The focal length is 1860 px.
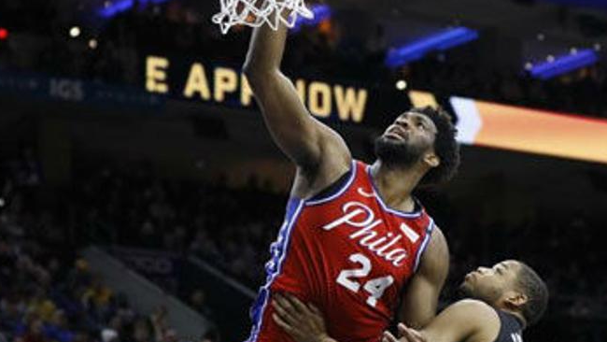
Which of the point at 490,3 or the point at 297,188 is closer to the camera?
the point at 297,188

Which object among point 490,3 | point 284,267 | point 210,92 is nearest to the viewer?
point 284,267

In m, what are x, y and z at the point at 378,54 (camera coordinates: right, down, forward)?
(1.12, -1.74, 27.71)

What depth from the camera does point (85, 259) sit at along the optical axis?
77.9 feet

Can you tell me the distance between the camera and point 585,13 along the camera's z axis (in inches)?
1192

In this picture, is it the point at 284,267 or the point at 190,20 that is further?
the point at 190,20

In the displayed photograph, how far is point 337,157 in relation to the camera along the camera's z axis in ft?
21.1

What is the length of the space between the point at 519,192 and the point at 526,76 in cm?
313

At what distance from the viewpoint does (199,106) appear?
1063 inches

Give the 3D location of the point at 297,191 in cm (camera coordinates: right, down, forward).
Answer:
(-2, 7, 652)

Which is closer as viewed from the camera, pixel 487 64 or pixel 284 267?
pixel 284 267

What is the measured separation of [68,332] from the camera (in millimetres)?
19723

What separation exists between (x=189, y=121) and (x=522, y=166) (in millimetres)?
5717

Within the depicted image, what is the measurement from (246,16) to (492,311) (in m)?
1.45

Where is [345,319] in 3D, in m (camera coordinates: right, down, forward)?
(0.15, 0.52, 6.50)

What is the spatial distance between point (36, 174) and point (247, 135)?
13.3ft

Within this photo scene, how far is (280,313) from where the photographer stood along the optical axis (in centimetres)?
645

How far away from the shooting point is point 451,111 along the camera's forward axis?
25.6 metres

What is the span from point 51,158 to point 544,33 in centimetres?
924

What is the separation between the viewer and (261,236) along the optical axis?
84.7 feet

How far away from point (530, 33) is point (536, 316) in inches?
989

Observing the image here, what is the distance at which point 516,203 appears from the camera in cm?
3102

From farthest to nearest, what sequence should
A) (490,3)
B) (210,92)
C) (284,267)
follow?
(490,3)
(210,92)
(284,267)
